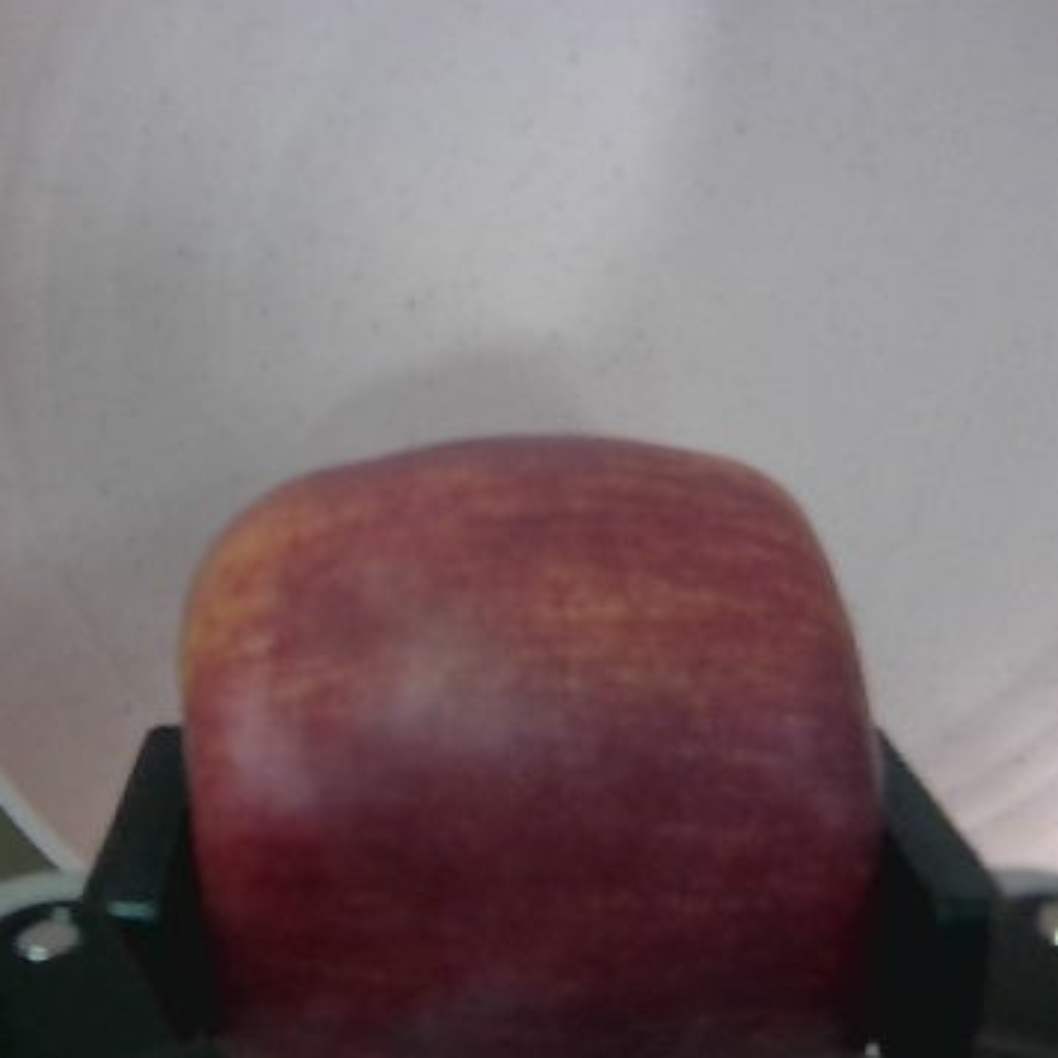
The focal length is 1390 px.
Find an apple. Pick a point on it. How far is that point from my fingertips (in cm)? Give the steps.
Where the fingertips would meet: pixel (515, 796), depth ≈ 15.9 cm
Apple: pixel (531, 760), depth ≈ 10.8 cm
Forward = object depth - fingertip depth = 10.8 - 15.9 = -5.1 cm
Right of the fingertips ≈ -0.2 cm
Down from the fingertips ≈ -1.5 cm
Total distance = sqrt(forward^2 + right^2 + down^2) = sqrt((-5.1)^2 + (-0.2)^2 + (-1.5)^2) = 5.3 cm
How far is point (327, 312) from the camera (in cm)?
16.6
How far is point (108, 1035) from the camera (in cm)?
9.1
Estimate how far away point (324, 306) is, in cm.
16.6
